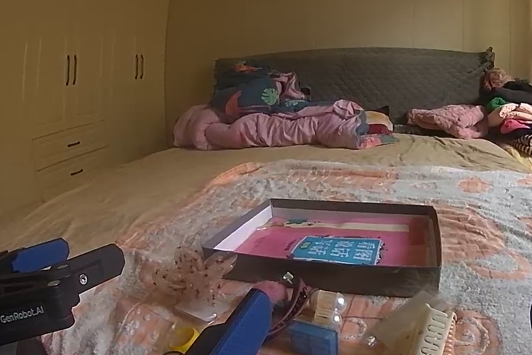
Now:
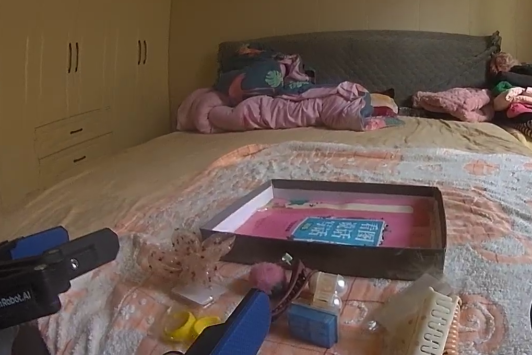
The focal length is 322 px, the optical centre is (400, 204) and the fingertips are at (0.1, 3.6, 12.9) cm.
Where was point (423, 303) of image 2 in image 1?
[420, 319]
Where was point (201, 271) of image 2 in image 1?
[205, 289]
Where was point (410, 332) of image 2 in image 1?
[407, 347]
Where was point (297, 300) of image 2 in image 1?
[299, 317]
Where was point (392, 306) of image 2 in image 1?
[389, 322]
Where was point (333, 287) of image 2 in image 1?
[333, 304]
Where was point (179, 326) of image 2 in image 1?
[184, 342]
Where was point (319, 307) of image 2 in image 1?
[320, 324]
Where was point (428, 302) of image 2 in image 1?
[425, 318]
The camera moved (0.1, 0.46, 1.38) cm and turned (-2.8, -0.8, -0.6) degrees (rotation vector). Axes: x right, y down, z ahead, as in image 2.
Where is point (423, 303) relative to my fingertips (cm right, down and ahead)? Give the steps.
Match in image 1: (420, 319)
Lens distortion: small
Without the rotation = (420, 319) rotated by (2.8, 0.8, 0.6) degrees = (423, 302)
Disparity in y = 302 - 303 = -1 px, too small to triangulate
Depth ≈ 24.6 cm
Right of the camera ≈ 1.8 cm
Down from the camera ≈ 7.9 cm
From the fingertips = (right, down, depth) - fingertips = (1.8, 7.9, 24.6) - (0.1, 3.6, 12.9) = (1.7, 4.3, 11.7) cm
Between the fingers? no
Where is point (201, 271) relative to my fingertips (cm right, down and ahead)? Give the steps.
Match in image 1: (205, 289)
Lens distortion: significant, but it mostly cancels in the depth
Without the rotation = (205, 289) rotated by (2.8, 0.8, 0.6) degrees = (212, 270)
Disparity in x = 212 - 201 = 11 px
Pixels from centre = 212 - 400 = -188 px
Depth = (focal length * move right - pixels from centre * move ahead) / disparity = (322 * 0.1 - (-188) * 1.38) / 11 = (32.2 - (-259.44)) / 11 = 291.64 / 11 = 26.5 cm
Right of the camera ≈ -19.4 cm
Down from the camera ≈ 6.6 cm
From the fingertips = (right, down, depth) - fingertips = (-19.4, 6.6, 26.5) - (0.1, 3.6, 12.9) = (-19.5, 3.0, 13.6) cm
Between the fingers? no
